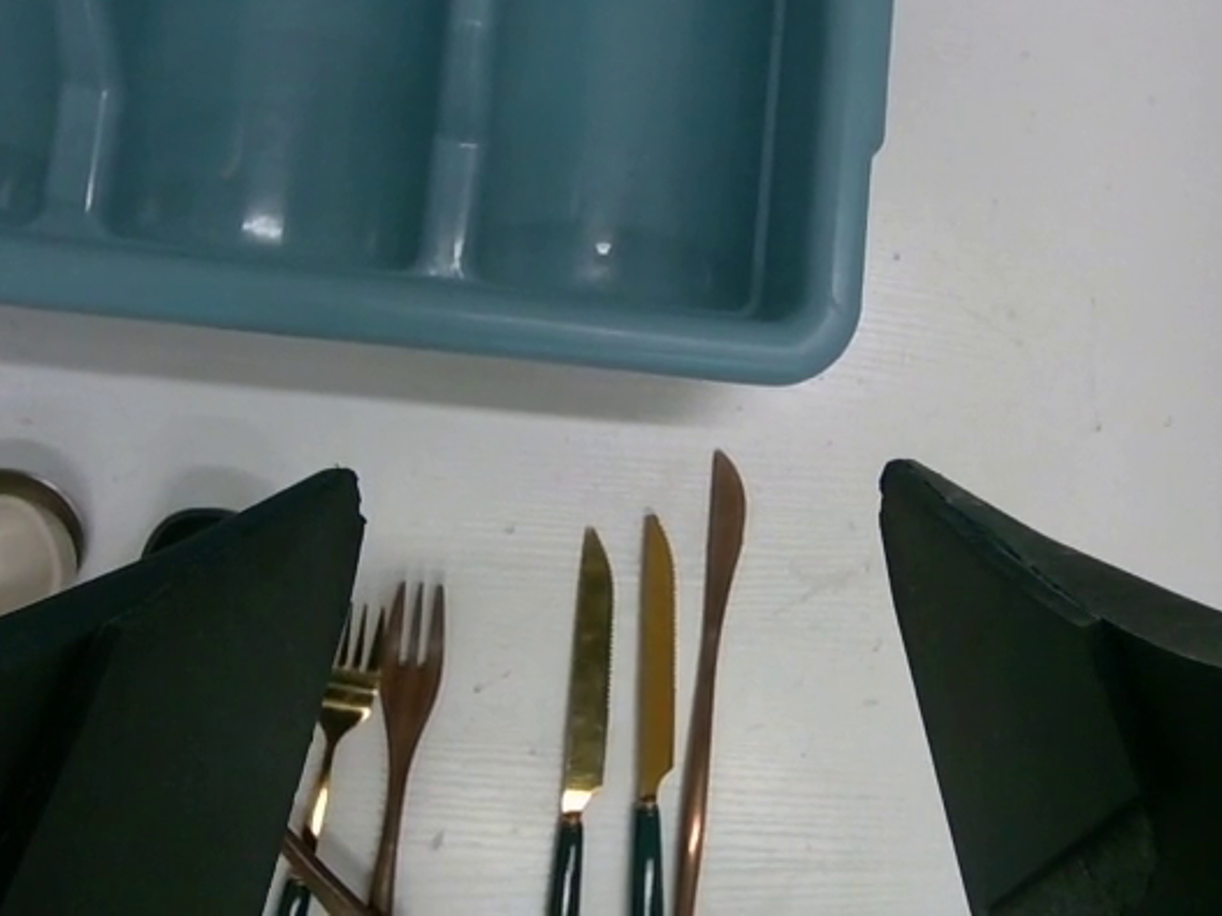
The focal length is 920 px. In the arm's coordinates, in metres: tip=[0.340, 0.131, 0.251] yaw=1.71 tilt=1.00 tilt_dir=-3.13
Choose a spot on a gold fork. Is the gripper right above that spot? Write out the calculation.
Gold fork: pixel (351, 694)
Where the gripper would land: (537, 477)
Gap right in the picture ≈ -0.070 m
Gap up in the picture ≈ -0.081 m
Picture right, in the arm's axes = (cos(yaw), sin(yaw)) = (cos(1.71), sin(1.71)) = (-0.139, 0.990)
Picture up, in the arm's axes = (-sin(yaw), cos(yaw)) = (-0.990, -0.139)
Move = gap right × picture right + gap up × picture up = -0.070 × (-0.139, 0.990) + (-0.081) × (-0.990, -0.139) = (0.090, -0.058) m
New position = tip + move = (0.340, 0.131) + (0.090, -0.058) = (0.430, 0.073) m
Distance to move = √(0.090² + (-0.058)²) = 0.107 m
Lined up (within 0.02 m)? 0.107 ≥ 0.02, so no
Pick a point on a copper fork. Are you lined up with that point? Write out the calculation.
Copper fork: pixel (411, 662)
Where the gripper would land: (537, 477)
Gap right in the picture ≈ -0.048 m
Gap up in the picture ≈ -0.070 m
Picture right, in the arm's axes = (cos(yaw), sin(yaw)) = (cos(1.71), sin(1.71)) = (-0.139, 0.990)
Picture up, in the arm's axes = (-sin(yaw), cos(yaw)) = (-0.990, -0.139)
Move = gap right × picture right + gap up × picture up = -0.048 × (-0.139, 0.990) + (-0.070) × (-0.990, -0.139) = (0.076, -0.038) m
New position = tip + move = (0.340, 0.131) + (0.076, -0.038) = (0.416, 0.093) m
Distance to move = √(0.076² + (-0.038)²) = 0.085 m
Lined up (within 0.02 m)? 0.085 ≥ 0.02, so no
